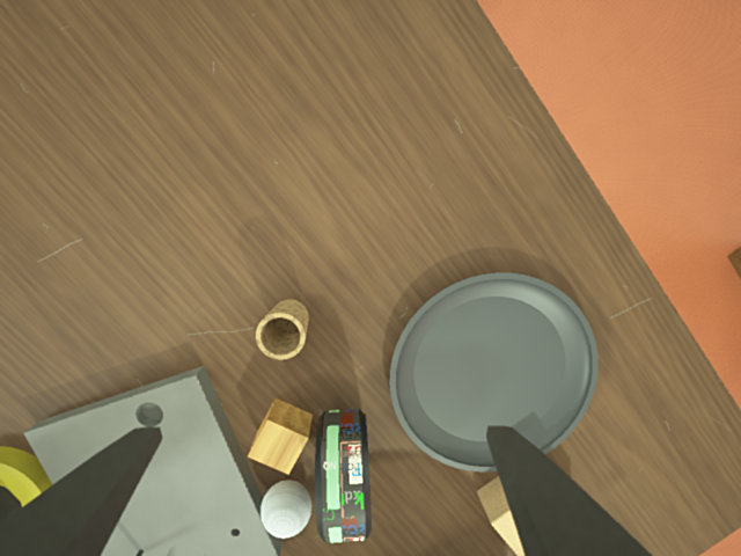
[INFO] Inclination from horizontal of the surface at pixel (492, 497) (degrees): 90°
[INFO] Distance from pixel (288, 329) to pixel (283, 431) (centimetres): 7.4 cm
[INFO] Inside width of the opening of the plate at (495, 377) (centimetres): 15.9 cm
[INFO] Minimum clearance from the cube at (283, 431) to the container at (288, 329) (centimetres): 5.3 cm
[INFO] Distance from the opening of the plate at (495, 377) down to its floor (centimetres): 1.1 cm
